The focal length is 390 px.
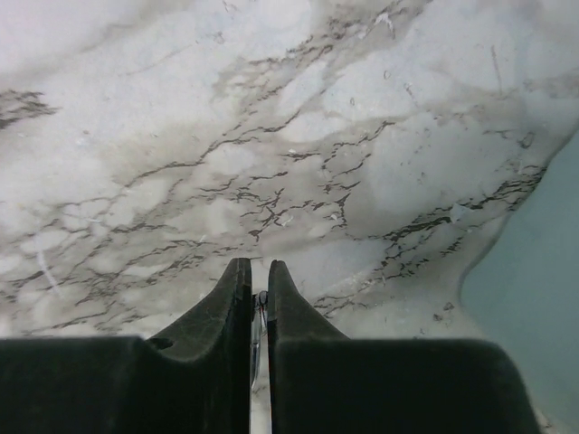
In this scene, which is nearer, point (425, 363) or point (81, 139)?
point (425, 363)

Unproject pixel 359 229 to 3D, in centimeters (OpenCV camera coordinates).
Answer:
(3.2, 0.6, 18.1)

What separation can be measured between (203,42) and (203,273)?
103 mm

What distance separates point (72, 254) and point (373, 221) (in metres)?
0.141

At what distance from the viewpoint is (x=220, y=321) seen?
0.086 m

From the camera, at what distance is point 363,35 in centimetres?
17.0

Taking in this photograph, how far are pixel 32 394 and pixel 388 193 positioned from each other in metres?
0.165

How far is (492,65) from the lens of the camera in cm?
17.3

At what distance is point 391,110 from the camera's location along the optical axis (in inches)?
6.88

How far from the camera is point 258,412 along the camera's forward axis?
5.7cm

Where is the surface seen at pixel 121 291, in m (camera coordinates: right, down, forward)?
(-0.080, 0.035, 0.183)

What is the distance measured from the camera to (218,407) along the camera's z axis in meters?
0.054

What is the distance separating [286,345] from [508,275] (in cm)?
18.3

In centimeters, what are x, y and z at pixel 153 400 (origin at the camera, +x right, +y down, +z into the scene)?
(-1.2, 1.7, 3.5)

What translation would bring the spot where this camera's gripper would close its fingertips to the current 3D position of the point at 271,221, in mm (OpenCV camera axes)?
(2, -18, 31)

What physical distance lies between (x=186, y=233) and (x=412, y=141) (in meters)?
0.110

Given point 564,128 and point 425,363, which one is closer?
point 425,363

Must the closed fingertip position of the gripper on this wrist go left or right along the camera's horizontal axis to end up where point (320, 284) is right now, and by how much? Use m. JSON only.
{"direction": "right", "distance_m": 0.025}

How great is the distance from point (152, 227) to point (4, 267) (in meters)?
0.075

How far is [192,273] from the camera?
183 millimetres

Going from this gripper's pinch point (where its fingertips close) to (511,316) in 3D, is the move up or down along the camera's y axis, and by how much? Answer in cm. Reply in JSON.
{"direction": "down", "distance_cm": 2.7}

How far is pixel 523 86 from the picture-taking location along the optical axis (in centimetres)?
17.4

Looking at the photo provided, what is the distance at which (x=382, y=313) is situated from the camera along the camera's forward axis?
0.187 m

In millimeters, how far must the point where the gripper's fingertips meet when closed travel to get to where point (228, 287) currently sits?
37
